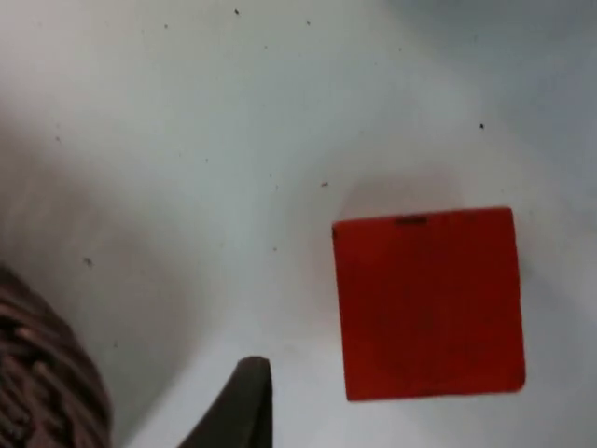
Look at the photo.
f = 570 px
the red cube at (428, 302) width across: 5 centimetres
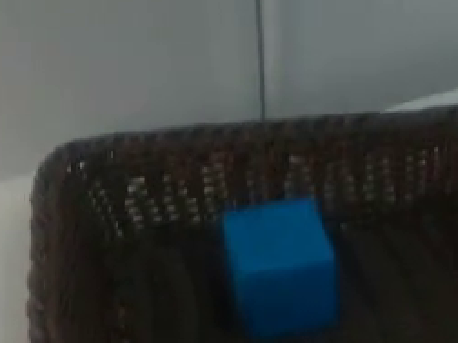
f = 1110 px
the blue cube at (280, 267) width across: 5 centimetres
